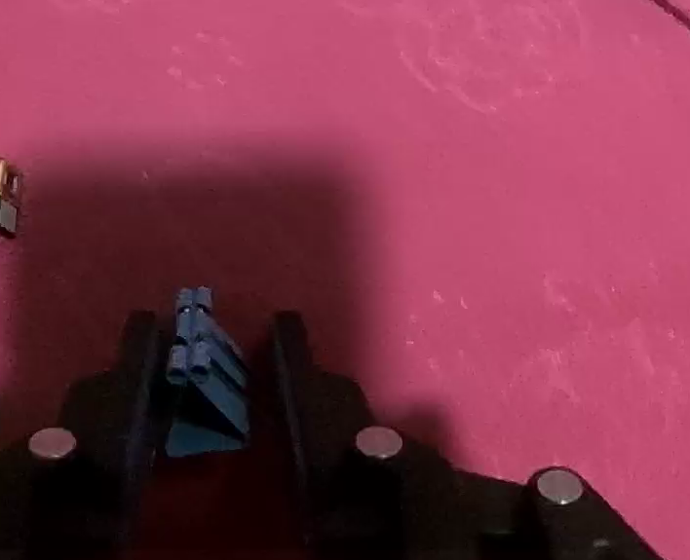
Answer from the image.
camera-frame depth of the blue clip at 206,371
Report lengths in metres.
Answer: Close to 0.109 metres.
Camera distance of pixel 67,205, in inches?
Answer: Somewhere near 5.4 inches.
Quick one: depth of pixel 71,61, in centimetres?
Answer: Approximately 14.3 centimetres.
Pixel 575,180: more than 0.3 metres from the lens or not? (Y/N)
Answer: N.
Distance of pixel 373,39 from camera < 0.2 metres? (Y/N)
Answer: Y.
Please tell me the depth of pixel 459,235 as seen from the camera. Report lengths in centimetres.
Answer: The camera is 14.1 centimetres from pixel 459,235.
